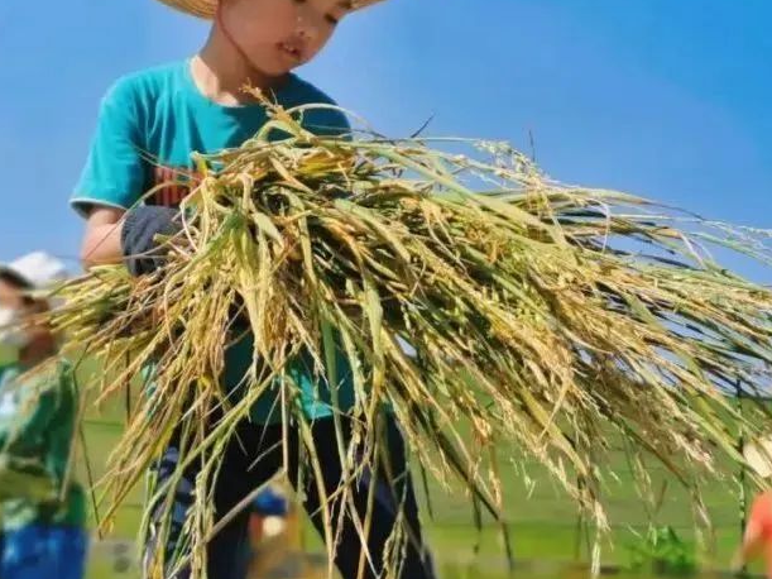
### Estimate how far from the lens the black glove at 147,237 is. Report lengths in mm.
about 2713 mm

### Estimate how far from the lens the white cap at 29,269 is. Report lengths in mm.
about 4738 mm

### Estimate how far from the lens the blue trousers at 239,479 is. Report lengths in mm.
about 2881 mm

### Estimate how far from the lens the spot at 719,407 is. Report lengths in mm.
about 2575 mm

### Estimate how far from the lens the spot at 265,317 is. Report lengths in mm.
about 2504 mm

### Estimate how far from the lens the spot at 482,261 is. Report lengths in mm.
about 2559 mm

